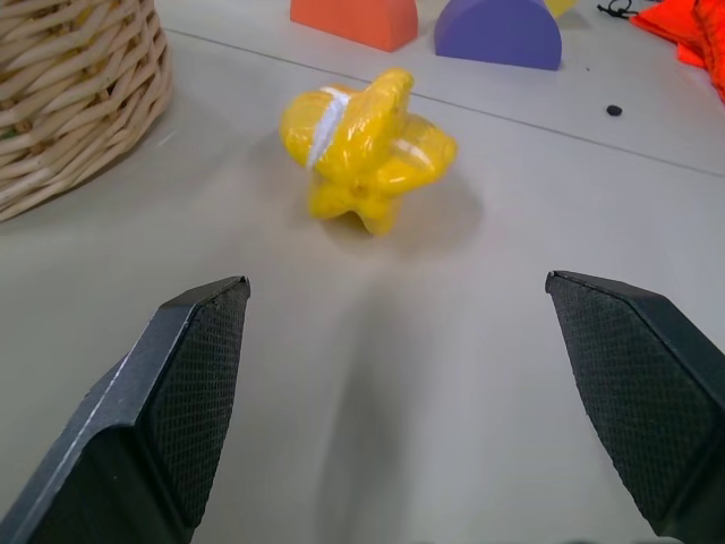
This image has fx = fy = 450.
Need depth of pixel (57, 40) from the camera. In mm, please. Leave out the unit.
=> 166
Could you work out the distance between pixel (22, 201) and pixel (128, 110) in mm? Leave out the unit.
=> 59
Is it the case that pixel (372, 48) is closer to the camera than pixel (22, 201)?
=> no
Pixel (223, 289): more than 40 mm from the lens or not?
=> yes
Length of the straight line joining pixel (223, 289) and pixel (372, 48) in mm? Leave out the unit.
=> 291
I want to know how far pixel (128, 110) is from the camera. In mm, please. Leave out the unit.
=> 202
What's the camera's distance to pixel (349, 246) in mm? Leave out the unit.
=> 198
